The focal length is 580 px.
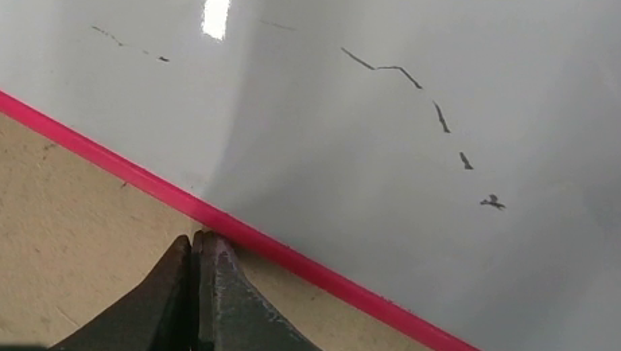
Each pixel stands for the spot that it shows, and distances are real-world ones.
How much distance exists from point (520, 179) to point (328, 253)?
0.046 m

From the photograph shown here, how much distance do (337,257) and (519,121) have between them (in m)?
0.051

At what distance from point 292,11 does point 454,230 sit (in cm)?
5.8

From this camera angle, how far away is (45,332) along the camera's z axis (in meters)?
0.185

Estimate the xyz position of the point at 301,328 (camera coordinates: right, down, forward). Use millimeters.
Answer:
(-3, 40, 155)

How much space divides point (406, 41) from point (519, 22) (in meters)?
0.020

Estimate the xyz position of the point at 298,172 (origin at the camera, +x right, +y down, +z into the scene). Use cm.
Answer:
(-0.3, -0.1, 13.4)

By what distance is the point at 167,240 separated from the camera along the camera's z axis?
0.153 m

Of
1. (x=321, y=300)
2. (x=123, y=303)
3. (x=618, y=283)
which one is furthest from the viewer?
(x=321, y=300)

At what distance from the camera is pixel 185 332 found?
10.2 cm

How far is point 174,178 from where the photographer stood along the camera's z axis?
0.144 meters

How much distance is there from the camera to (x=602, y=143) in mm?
114

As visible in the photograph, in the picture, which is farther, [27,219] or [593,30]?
[27,219]

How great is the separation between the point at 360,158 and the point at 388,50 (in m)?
0.025

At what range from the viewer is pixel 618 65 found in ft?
0.353

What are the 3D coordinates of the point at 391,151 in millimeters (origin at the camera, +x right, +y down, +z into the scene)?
(17, -5, 126)

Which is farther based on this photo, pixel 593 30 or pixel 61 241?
pixel 61 241

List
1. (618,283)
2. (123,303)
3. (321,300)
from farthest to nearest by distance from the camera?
1. (321,300)
2. (618,283)
3. (123,303)

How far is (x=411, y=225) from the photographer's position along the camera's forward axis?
5.20 inches

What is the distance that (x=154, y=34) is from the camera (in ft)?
0.419

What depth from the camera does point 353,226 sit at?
0.447 ft

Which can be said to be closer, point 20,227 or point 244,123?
point 244,123

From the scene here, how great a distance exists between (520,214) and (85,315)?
0.129 metres
